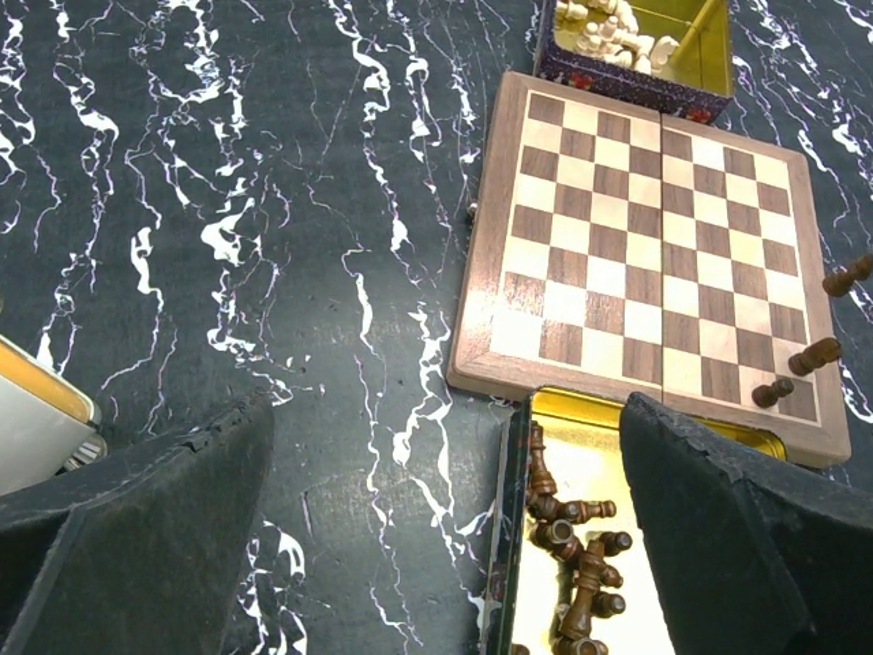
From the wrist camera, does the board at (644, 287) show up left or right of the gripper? right
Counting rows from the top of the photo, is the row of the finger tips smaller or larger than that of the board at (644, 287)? larger
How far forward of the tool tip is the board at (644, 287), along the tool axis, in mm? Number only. 220
